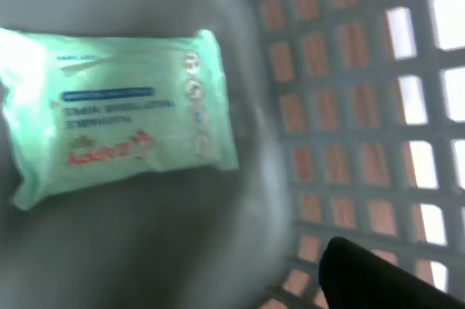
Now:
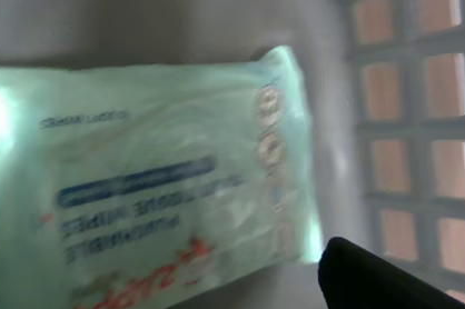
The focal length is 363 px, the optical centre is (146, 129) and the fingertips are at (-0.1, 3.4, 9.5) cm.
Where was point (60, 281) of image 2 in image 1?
[63, 137]
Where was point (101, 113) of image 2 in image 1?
[85, 56]
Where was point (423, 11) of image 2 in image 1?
[298, 7]
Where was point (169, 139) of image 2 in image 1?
[126, 74]
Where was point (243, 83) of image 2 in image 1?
[173, 47]
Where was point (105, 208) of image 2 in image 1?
[87, 105]
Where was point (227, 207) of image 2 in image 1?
[162, 117]
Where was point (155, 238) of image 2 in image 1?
[117, 126]
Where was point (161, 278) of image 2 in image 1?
[120, 150]
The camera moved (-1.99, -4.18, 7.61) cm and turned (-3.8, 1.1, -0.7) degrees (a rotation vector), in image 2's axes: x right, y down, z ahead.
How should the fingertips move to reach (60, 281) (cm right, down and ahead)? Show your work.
In image 1: (63, 137)
Lens distortion: small
Without the rotation = (63, 137) rotated by (3.8, -1.1, 0.7) degrees = (56, 112)
Shift in y = 112 - 281 = -169 px
Pixels from centre = 112 - 129 = -17 px
Depth = (focal length * move down - pixels from centre * move ahead) / shift = (363 * (-4.18) - (-17) * 7.61) / (-169) = (-1517.34 - (-129.37)) / (-169) = -1387.97 / (-169) = 8.2 cm
Right of the camera = (x - centre x) * depth / focal length = (60 - 146) * 8.2 / 363 = -1.9 cm
Down from the camera = (y - centre y) * depth / focal length = (281 - 129) * 8.2 / 363 = 3.4 cm
From the fingertips = (right, down, depth) - fingertips = (-1.9, 3.4, 8.2) - (-0.1, 3.4, 9.5) = (-1.8, 0.0, -1.3) cm
Would closing now pinch that exact spot? yes
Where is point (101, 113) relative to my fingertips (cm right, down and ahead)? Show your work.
In image 1: (85, 56)
Lens distortion: small
Without the rotation = (85, 56) rotated by (3.8, -1.1, 0.7) degrees = (78, 29)
Shift in y = 29 - 113 = -84 px
Pixels from centre = 29 - 129 = -100 px
Depth = (focal length * move down - pixels from centre * move ahead) / shift = (363 * (-4.18) - (-100) * 7.61) / (-84) = (-1517.34 - (-761)) / (-84) = -756.34 / (-84) = 9.0 cm
Right of the camera = (x - centre x) * depth / focal length = (101 - 146) * 9.0 / 363 = -1.1 cm
Down from the camera = (y - centre y) * depth / focal length = (113 - 129) * 9.0 / 363 = -0.4 cm
From the fingertips = (right, down, depth) - fingertips = (-1.1, -0.4, 9.0) - (-0.1, 3.4, 9.5) = (-1.0, -3.8, -0.5) cm
Would closing now pinch that exact spot? no
